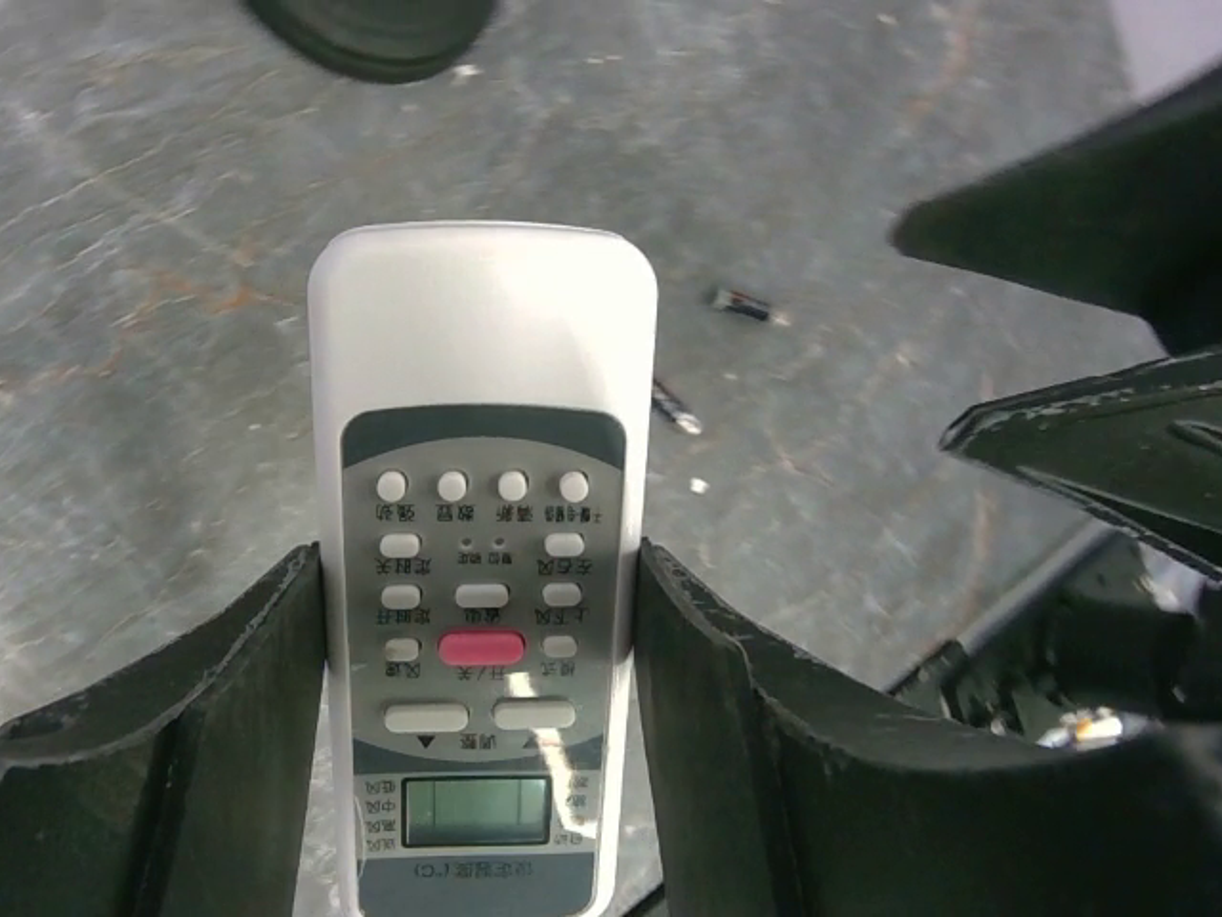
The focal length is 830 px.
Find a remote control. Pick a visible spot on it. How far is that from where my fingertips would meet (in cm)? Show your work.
Where the fingertips would meet: pixel (481, 567), depth ≈ 14.9 cm
Remote control: pixel (485, 383), depth ≈ 12.5 cm
Forward = object depth - fingertip depth = 12.5 - 14.9 = -2.4 cm
Right of the fingertips ≈ 0.1 cm
Down from the fingertips ≈ -3.1 cm
Straight-line distance = √(forward² + right² + down²) = √((-2.4)² + 0.1² + (-3.1)²) = 3.9 cm
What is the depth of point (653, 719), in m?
0.125
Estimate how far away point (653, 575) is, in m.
0.130
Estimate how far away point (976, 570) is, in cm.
46.6
